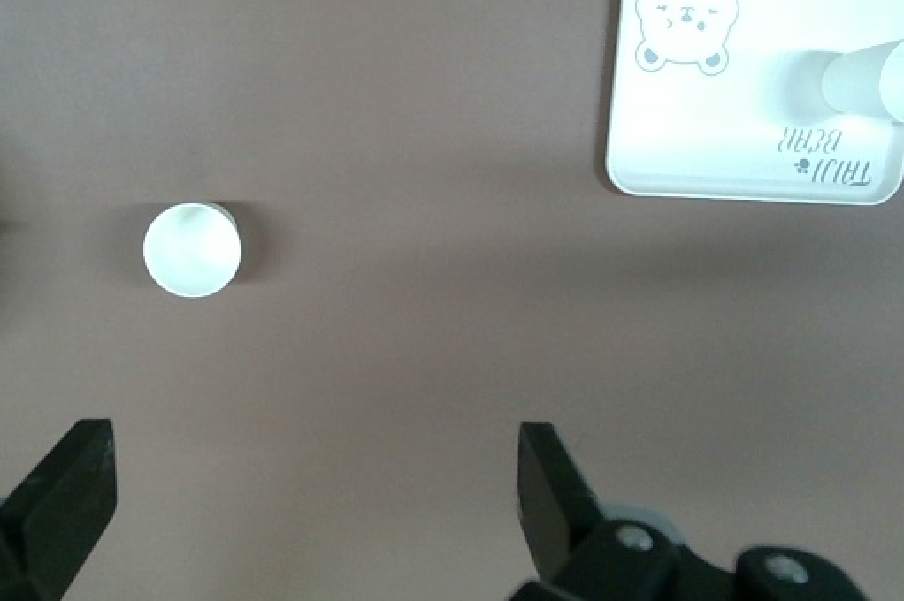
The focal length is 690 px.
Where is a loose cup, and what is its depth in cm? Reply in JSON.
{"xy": [190, 251], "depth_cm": 55.3}
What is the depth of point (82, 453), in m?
0.134
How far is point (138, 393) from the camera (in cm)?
64.7
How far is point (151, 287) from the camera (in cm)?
63.5
